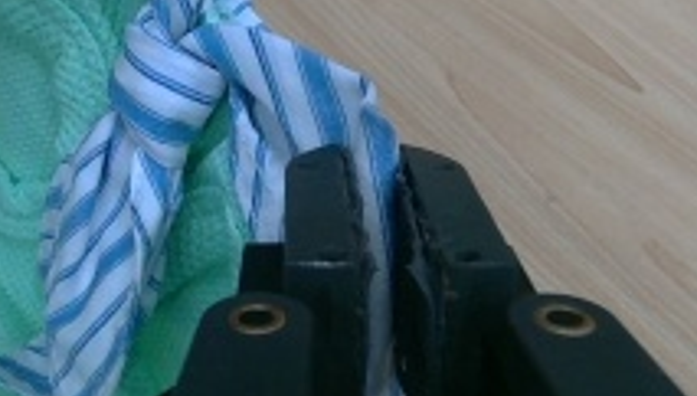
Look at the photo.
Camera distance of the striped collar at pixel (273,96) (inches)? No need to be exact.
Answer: about 4 inches
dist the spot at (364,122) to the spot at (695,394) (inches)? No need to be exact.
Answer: about 7 inches
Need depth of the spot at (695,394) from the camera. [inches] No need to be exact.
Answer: about 9 inches
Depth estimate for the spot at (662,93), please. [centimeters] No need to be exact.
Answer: about 27 centimeters
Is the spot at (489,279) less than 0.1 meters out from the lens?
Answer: yes
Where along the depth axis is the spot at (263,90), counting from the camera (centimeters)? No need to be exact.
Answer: about 10 centimeters
